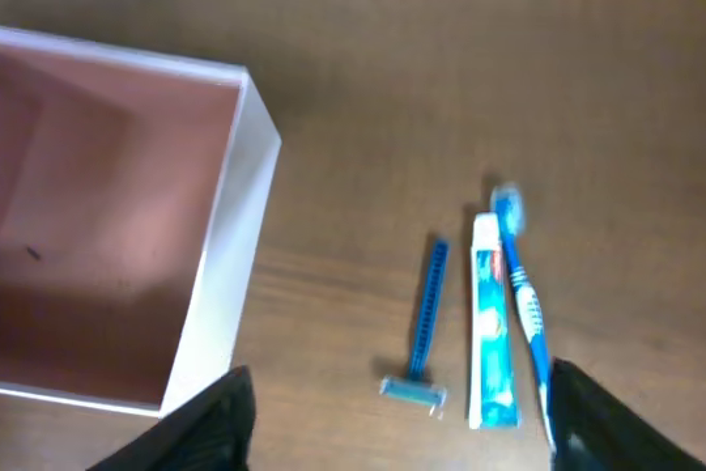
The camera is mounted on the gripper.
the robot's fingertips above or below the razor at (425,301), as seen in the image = below
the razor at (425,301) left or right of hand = right
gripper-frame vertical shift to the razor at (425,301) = down by 101 millimetres
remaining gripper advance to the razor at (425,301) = 188 millimetres
